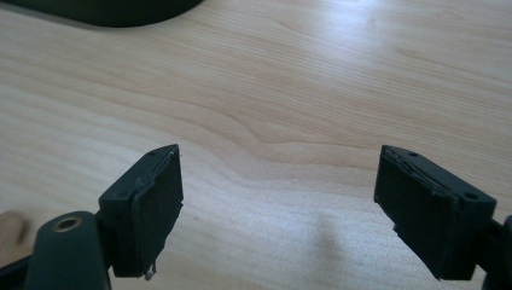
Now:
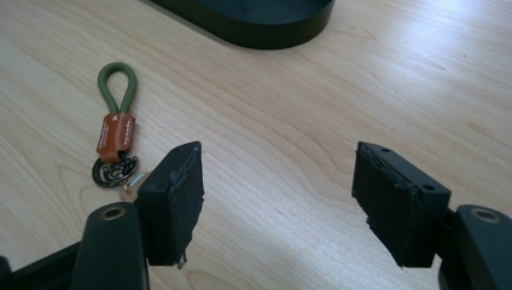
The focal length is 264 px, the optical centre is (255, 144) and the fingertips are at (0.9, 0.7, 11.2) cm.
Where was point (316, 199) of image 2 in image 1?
[242, 187]
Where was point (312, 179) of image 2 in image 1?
[230, 162]
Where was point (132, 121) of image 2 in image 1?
out of view
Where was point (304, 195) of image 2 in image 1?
[225, 185]
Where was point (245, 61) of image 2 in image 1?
[124, 42]
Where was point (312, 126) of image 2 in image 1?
[219, 97]
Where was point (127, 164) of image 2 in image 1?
out of view
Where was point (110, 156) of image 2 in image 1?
out of view
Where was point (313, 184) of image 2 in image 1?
[233, 168]
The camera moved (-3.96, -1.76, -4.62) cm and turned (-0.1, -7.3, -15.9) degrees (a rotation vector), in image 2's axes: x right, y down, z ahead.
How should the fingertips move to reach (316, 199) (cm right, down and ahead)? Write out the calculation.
Match in image 1: (242, 187)
Lens distortion: small
Corrected for the turn = (242, 187) rotated by (0.1, 7.3, 15.9) degrees = (264, 186)
Shift in x = 264 - 316 = -52 px
Pixels from centre = 264 - 255 = 9 px
Depth = (focal length × move right - pixels from centre × move ahead) / shift = (264 × (-3.96) - 9 × (-4.62)) / (-52) = (-1045.44 - (-41.58)) / (-52) = -1003.86 / (-52) = 19.3 cm
Right of the camera = (x - centre x) × depth / focal length = (316 - 255) × 19.3 / 264 = 4.5 cm
Down from the camera = (y - centre y) × depth / focal length = (199 - 144) × 19.3 / 264 = 4.0 cm
From the fingertips = (right, down, depth) - fingertips = (4.5, 4.0, 19.3) - (0.9, 0.7, 11.2) = (3.6, 3.3, 8.1) cm
Would closing now pinch that exact spot? no
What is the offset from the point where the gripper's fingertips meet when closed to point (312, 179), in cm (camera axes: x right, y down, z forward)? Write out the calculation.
Match in image 1: (230, 162)
Lens distortion: small
Corrected for the turn = (230, 162) rotated by (0.1, 7.3, 15.9) degrees = (259, 159)
Shift in x = 259 - 312 = -53 px
Pixels from centre = 259 - 255 = 4 px
Depth = (focal length × move right - pixels from centre × move ahead) / shift = (264 × (-3.96) - 4 × (-4.62)) / (-53) = (-1045.44 - (-18.48)) / (-53) = -1026.96 / (-53) = 19.4 cm
Right of the camera = (x - centre x) × depth / focal length = (312 - 255) × 19.4 / 264 = 4.2 cm
Down from the camera = (y - centre y) × depth / focal length = (179 - 144) × 19.4 / 264 = 2.6 cm
From the fingertips = (right, down, depth) - fingertips = (4.2, 2.6, 19.4) - (0.9, 0.7, 11.2) = (3.3, 1.9, 8.2) cm
Would closing now pinch that exact spot? no
